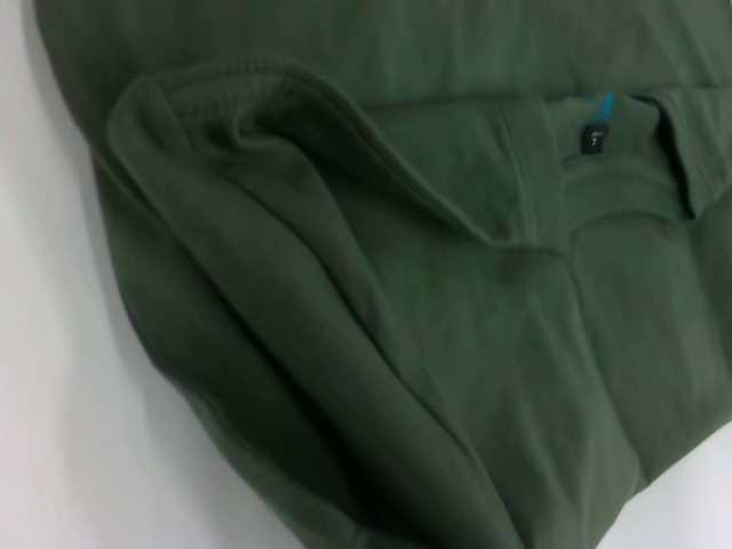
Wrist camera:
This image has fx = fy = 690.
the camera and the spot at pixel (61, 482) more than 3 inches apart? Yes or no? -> Yes.
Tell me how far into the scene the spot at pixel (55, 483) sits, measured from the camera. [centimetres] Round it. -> 17 centimetres.
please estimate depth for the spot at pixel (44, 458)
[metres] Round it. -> 0.17 metres.
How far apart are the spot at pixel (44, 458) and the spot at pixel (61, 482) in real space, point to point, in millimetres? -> 8 millimetres.
